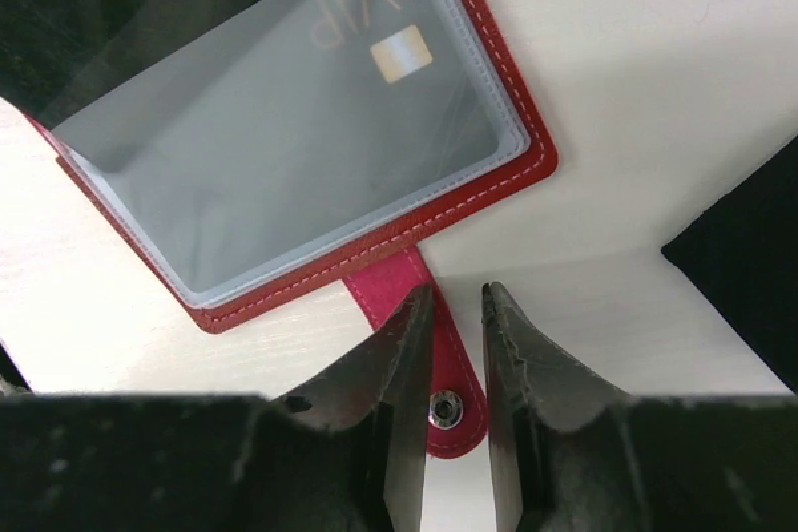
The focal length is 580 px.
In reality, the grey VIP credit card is 2.1 inches wide.
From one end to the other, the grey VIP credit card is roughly 3.7 inches.
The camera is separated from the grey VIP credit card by 4.9 inches.
